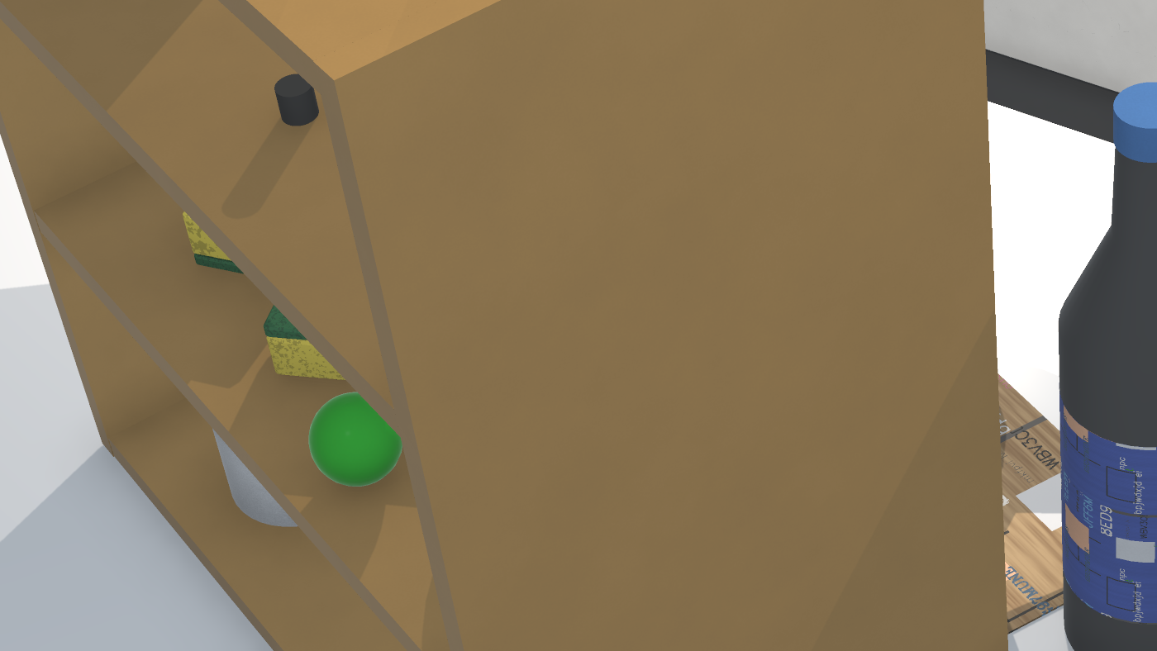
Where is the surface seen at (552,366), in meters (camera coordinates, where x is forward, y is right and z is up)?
(1.014, -0.009, -0.015)

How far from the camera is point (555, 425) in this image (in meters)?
1.031

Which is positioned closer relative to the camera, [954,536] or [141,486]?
[954,536]

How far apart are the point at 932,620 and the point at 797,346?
0.666ft

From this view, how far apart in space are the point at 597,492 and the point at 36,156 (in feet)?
1.385

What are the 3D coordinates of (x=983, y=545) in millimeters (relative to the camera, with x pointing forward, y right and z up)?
(1225, 176, -96)

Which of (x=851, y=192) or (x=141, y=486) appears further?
(x=141, y=486)

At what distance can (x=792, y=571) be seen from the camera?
1157mm

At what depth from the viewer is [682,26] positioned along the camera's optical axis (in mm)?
963

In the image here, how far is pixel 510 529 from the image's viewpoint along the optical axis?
3.432 feet

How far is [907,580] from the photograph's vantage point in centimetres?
120.6

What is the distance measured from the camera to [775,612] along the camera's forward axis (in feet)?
3.822

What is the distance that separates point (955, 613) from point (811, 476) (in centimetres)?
14.6

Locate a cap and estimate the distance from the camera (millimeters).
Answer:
[296, 100], 1126 millimeters

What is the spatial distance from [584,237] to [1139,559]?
14.33 inches

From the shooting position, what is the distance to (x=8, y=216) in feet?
5.416

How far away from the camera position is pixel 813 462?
1.127 m

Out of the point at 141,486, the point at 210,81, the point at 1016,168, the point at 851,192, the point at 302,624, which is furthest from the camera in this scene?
the point at 1016,168
